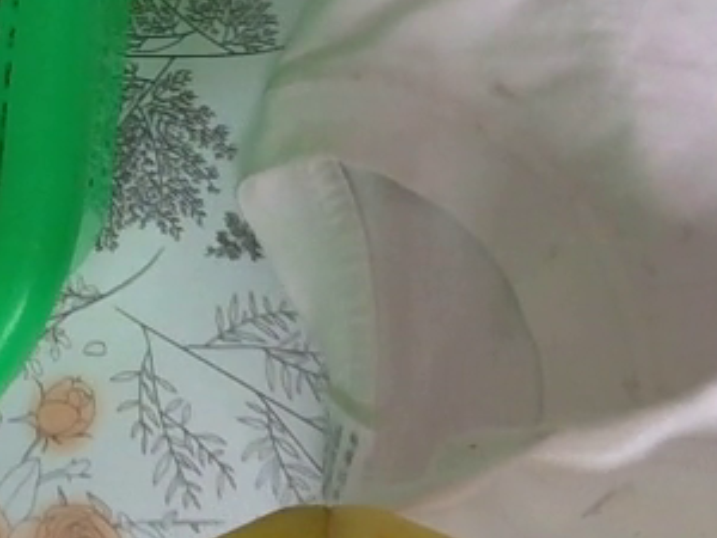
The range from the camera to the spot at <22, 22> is 16.5cm.
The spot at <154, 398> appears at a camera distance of 26.4cm.
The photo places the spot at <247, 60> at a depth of 26.0cm.
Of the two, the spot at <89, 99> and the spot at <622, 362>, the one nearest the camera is the spot at <89, 99>.
